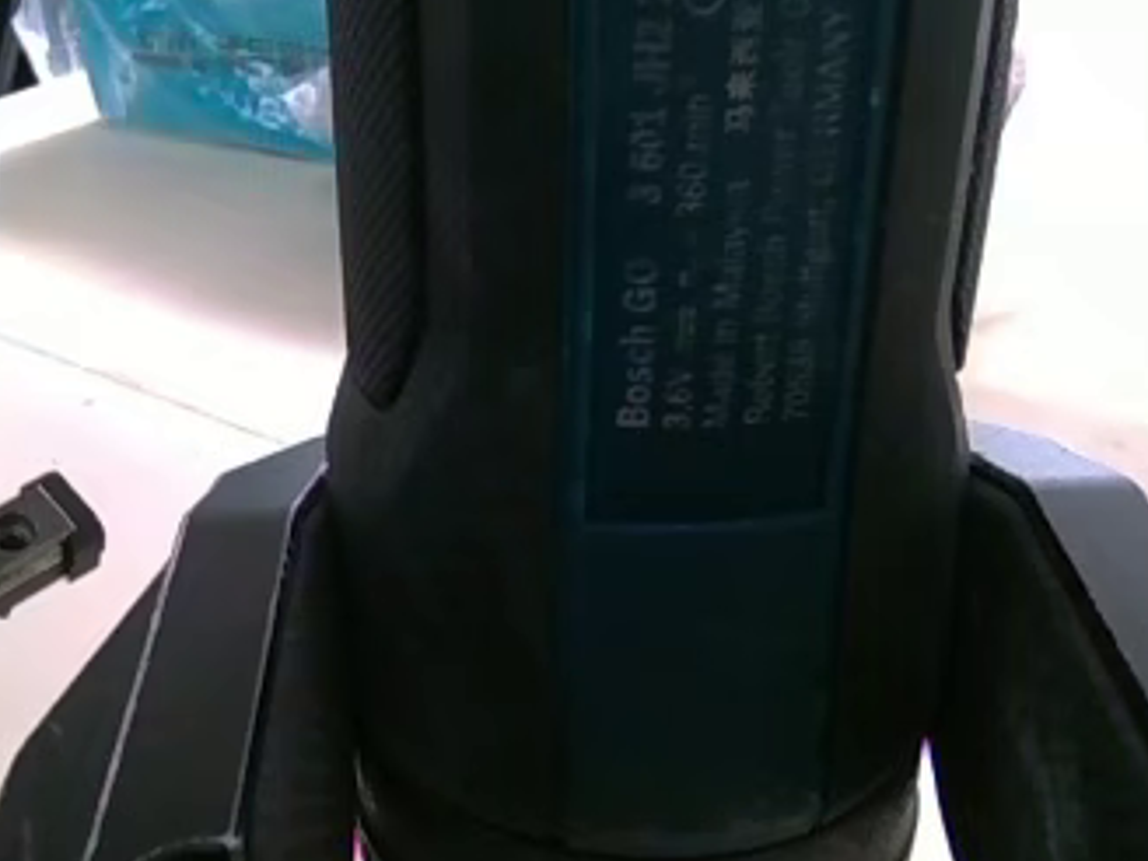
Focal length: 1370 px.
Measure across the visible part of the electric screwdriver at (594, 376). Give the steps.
Actual span ≈ 3.2 cm
Edges: (344, 376), (953, 376)
Span in the image = 953 - 344 = 609 px
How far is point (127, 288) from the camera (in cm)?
50.2
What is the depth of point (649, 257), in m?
0.064
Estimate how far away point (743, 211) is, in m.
0.064
